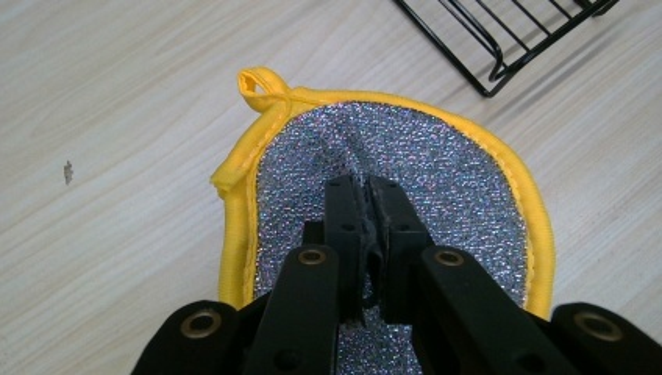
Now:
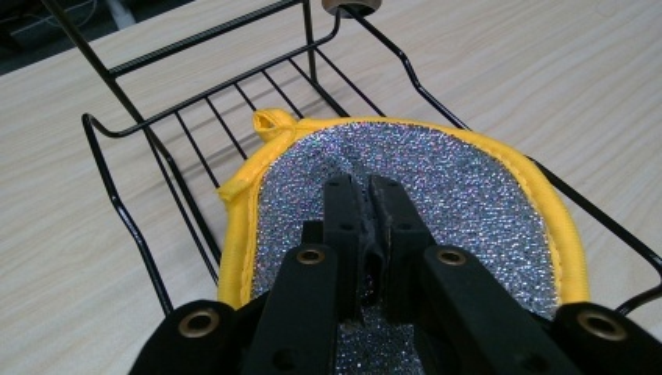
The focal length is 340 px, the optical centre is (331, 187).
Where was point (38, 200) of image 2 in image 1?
out of view
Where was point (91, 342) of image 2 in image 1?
[305, 32]
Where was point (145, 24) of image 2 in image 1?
out of view
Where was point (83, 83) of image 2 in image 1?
out of view
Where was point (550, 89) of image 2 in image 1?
out of view
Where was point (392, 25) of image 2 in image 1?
out of view
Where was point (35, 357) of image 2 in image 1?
[272, 40]
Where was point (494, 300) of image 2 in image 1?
on the gripper
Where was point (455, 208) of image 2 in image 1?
moved
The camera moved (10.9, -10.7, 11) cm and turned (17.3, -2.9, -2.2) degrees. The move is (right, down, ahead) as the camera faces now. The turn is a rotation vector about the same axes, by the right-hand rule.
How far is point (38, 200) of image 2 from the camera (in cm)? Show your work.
Match in image 1: out of view, so can't triangulate
Estimated depth ≈ 19.4 cm
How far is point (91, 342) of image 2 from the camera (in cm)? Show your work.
Match in image 1: (305, 32)
Lens distortion: small
Without the rotation = (305, 32) rotated by (-17.3, 2.9, 2.2) degrees = (327, 144)
Shift in x = 327 − 91 = 236 px
Pixels from centre = 327 − 331 = -4 px
Depth = (focal length × move right − pixels from centre × move ahead) ÷ shift = (340 × 10.9 − (-4) × 11) ÷ 236 = (3706 − (-44)) ÷ 236 = 3750 ÷ 236 = 15.9 cm
